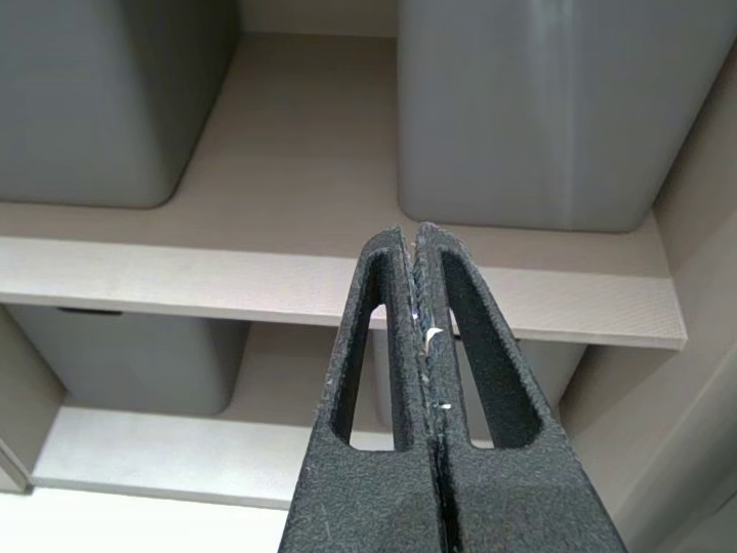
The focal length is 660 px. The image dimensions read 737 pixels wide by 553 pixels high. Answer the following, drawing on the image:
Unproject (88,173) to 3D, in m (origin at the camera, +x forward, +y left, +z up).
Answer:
(0.575, 0.246, 0.090)

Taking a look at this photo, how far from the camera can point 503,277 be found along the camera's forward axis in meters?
0.570

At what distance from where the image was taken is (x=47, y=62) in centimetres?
48.4

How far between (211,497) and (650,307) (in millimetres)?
588

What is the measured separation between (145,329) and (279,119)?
27.6cm

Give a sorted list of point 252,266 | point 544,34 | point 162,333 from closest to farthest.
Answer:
point 544,34 → point 252,266 → point 162,333

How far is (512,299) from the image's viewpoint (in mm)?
556

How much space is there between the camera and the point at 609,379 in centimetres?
71.3

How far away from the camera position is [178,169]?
2.020 feet

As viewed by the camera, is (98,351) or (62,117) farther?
(98,351)

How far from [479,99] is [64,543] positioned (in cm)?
74.3

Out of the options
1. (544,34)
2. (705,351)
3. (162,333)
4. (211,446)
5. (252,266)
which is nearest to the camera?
(544,34)

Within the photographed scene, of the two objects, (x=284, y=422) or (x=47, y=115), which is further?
(x=284, y=422)

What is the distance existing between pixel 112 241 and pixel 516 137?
0.360 m

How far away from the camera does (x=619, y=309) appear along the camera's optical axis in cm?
55.1

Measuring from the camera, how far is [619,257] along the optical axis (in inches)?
22.94

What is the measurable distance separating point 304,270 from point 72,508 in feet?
1.740

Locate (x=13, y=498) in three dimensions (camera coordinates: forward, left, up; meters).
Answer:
(0.858, 0.465, -0.290)

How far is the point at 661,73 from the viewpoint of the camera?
0.459 m

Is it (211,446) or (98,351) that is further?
(211,446)

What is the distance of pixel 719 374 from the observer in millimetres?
494

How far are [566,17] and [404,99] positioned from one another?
0.131 meters

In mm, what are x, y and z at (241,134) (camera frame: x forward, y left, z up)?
(687, 133, 148)
